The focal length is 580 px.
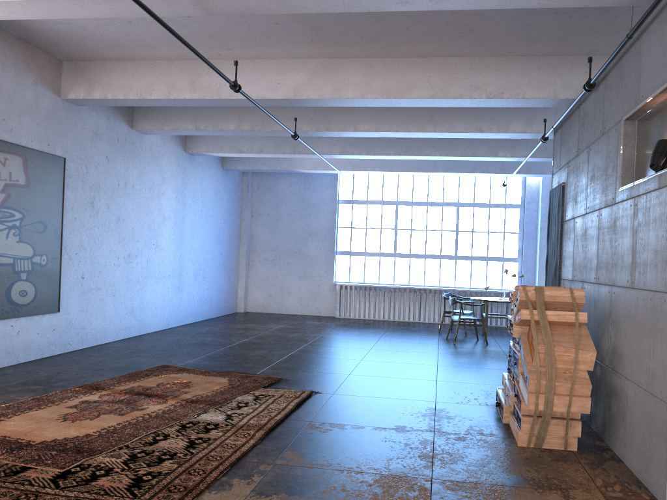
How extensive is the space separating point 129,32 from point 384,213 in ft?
28.8

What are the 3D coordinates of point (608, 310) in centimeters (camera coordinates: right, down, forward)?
(216, 41, 498)

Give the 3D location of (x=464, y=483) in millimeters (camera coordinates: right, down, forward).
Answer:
(713, 1473, 3846)

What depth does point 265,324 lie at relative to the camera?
1238 cm

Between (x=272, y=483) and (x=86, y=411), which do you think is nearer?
(x=272, y=483)

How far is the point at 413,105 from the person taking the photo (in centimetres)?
735

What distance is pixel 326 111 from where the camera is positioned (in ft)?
29.8

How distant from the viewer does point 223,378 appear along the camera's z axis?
665cm

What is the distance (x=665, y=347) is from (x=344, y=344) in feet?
22.1

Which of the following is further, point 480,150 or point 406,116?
point 480,150

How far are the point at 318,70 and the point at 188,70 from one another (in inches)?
68.1

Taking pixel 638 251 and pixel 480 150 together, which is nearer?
pixel 638 251

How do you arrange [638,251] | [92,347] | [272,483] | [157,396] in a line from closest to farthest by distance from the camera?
1. [272,483]
2. [638,251]
3. [157,396]
4. [92,347]

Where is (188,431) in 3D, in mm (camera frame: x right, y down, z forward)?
(-1368, 1363, 4659)

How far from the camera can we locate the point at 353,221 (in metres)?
14.8

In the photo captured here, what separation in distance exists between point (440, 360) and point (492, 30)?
4.72 meters

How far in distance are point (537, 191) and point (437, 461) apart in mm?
10927

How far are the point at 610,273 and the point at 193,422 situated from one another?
12.4 feet

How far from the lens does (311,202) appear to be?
14802 mm

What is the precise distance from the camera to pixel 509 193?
14.2 metres

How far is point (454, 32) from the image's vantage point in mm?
6237

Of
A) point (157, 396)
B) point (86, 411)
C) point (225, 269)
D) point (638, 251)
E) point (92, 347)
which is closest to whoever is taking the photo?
point (638, 251)

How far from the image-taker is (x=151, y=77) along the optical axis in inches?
298
